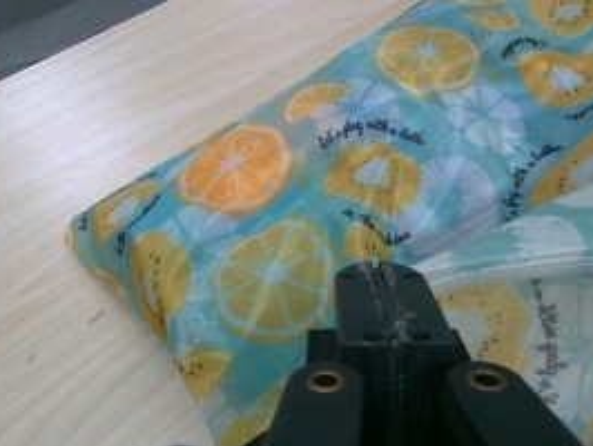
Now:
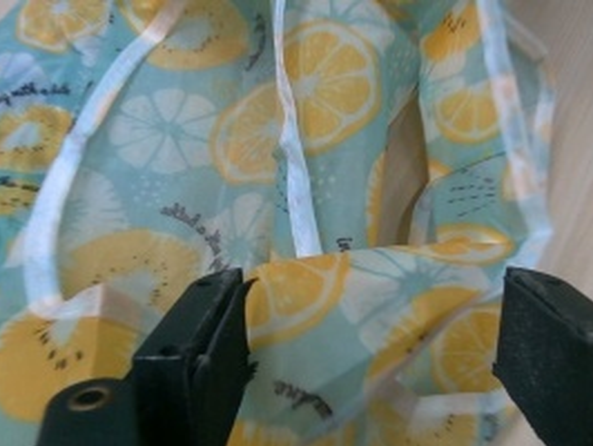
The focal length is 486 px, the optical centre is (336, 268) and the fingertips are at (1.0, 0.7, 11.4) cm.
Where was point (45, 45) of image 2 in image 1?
[406, 86]
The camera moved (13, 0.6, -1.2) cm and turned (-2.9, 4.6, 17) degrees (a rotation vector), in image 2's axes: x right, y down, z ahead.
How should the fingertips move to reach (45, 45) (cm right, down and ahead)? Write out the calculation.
Match in image 1: (406, 86)
Lens distortion: small
Without the rotation = (406, 86) rotated by (2.9, -4.6, -17) degrees = (307, 51)
Parallax in x = 307 − 45 = 262 px
Pixels from centre = 307 − 336 = -29 px
Depth = (focal length × move right − pixels from centre × move ahead) / parallax = (486 × 13 − (-29) × (-1.2)) / 262 = (6318 − 34.8) / 262 = 6283.2 / 262 = 24.0 cm
Right of the camera ≈ -14.6 cm
Down from the camera ≈ -11.1 cm
Offset = (right, down, depth) − fingertips = (-14.6, -11.1, 24.0) − (1.0, 0.7, 11.4) = (-15.6, -11.8, 12.6) cm
Between the fingers? no
